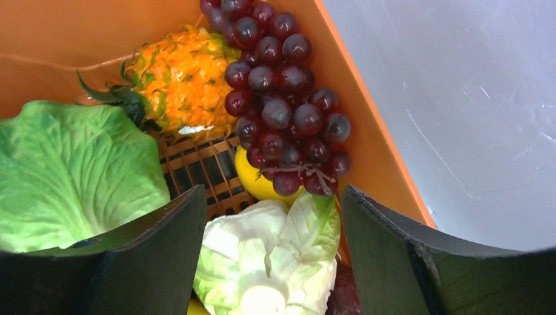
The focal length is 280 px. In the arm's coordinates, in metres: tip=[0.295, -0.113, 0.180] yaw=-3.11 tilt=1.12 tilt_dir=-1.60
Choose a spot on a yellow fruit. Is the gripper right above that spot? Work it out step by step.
Yellow fruit: pixel (259, 188)
Going straight down, the gripper lands at: (261, 202)
Offset right in the image ≈ -0.001 m
Offset up in the image ≈ 0.013 m
Image right, in the arm's axes = (cos(yaw), sin(yaw)) = (cos(-3.11), sin(-3.11)) = (-1.000, -0.032)
Image up, in the arm's axes = (-sin(yaw), cos(yaw)) = (0.032, -1.000)
Move = offset right × image right + offset up × image up = -0.001 × (-1.000, -0.032) + 0.013 × (0.032, -1.000) = (0.001, -0.013) m
Goal = tip + move = (0.295, -0.113) + (0.001, -0.013) = (0.296, -0.126) m
Length of the move = √(0.001² + (-0.013)²) = 0.013 m
Lined up (within 0.02 m)? 0.013 < 0.02, so yes
